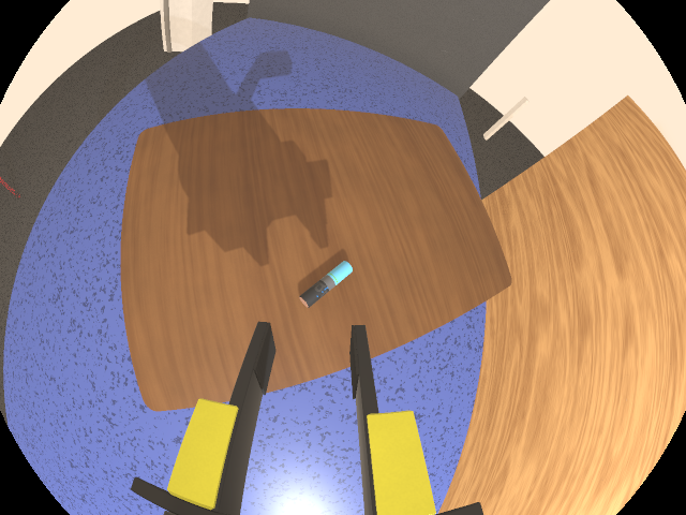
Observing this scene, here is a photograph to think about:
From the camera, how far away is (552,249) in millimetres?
399

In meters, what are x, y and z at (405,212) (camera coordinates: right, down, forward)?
(0.061, -0.044, 0.221)

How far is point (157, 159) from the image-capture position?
0.15 metres

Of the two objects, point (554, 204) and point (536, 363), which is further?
point (554, 204)

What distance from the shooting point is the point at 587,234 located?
0.30 m

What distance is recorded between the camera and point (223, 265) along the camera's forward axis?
152mm

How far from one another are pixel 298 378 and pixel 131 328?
130 millimetres

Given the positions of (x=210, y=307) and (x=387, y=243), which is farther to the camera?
(x=387, y=243)

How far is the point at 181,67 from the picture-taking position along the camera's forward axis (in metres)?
0.20

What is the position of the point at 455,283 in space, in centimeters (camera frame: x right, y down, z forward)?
(11.2, 2.6, 21.5)

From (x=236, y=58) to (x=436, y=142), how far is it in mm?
322

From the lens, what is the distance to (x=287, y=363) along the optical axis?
14.7 centimetres

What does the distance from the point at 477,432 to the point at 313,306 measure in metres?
0.59

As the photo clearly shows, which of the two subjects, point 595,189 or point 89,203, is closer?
point 89,203

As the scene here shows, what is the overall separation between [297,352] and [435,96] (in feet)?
1.58

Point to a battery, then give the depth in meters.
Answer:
(326, 283), 0.163 meters

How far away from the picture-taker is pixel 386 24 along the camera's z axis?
29.7 cm

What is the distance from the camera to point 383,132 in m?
0.25
